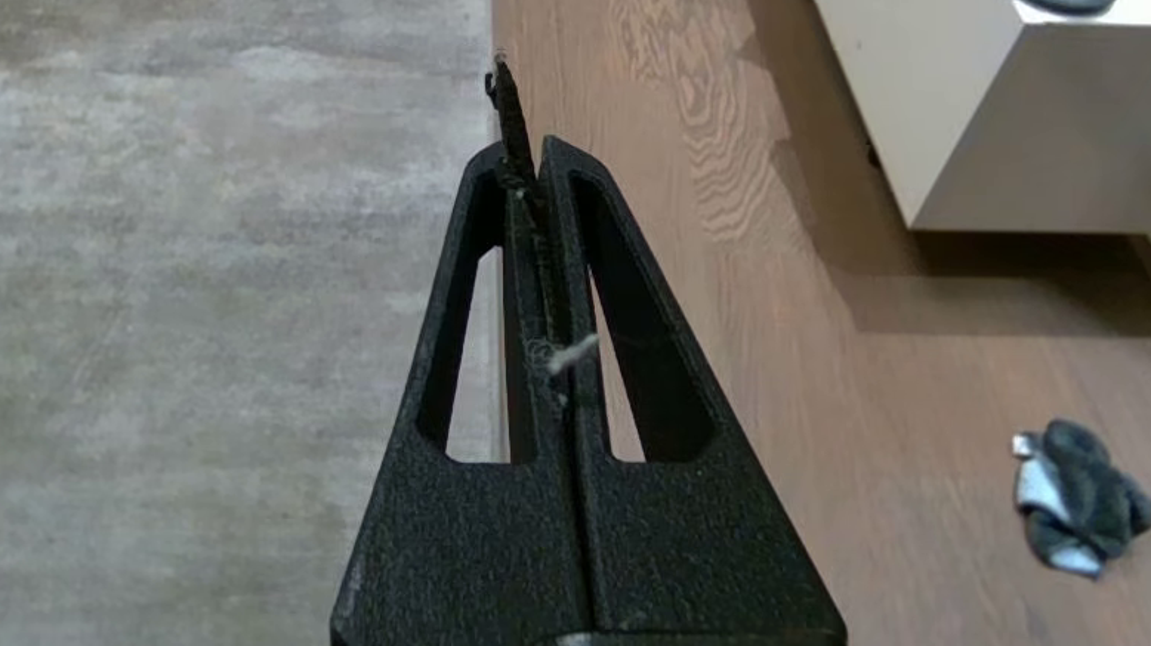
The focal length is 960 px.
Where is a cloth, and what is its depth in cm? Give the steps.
Pixel: (1080, 518)
Opposite edges: (1024, 534), (1110, 460)
Apparent span = √((1110 − 1024)² + (534 − 460)²) = 113 px
Real span ≈ 11.3 cm
Distance = focal length × real span ÷ apparent span = 960 × 11.3 ÷ 113 = 96.0 cm
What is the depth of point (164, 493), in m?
0.981
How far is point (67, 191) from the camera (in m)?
1.246
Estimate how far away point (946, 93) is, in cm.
101.9
